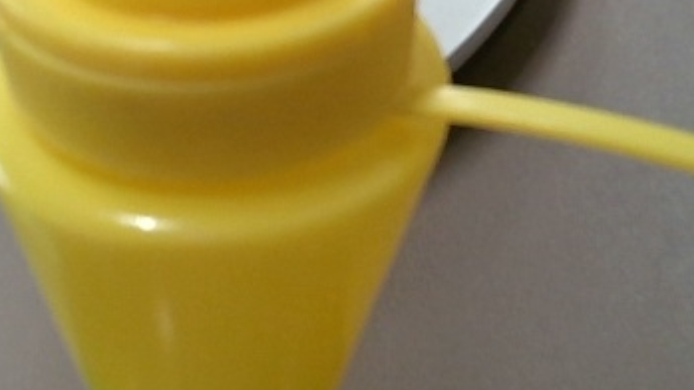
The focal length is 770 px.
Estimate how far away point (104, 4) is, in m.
0.067
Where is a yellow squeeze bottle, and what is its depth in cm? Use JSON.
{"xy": [205, 156], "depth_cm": 6.9}
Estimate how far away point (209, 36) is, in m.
0.065
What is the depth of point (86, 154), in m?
0.070
